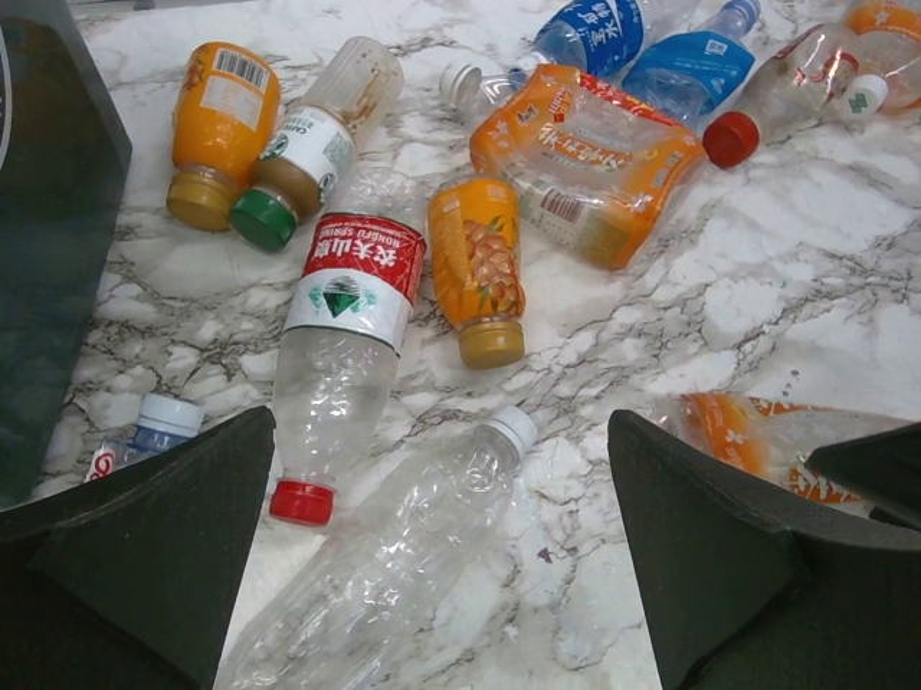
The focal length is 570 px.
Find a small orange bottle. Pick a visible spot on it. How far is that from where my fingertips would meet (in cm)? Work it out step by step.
Where the fingertips would meet: at (439, 423), depth ≈ 14.9 cm
Small orange bottle: at (225, 114), depth ≈ 35.9 cm
Forward = object depth − fingertip depth = 35.9 − 14.9 = 21.0 cm
Right of the fingertips ≈ -14.7 cm
Down from the fingertips ≈ -17.2 cm
Straight-line distance = √(forward² + right² + down²) = √(21.0² + (-14.7)² + (-17.2)²) = 30.9 cm
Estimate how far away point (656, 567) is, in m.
0.11
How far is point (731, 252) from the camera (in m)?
0.43
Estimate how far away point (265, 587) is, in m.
0.31
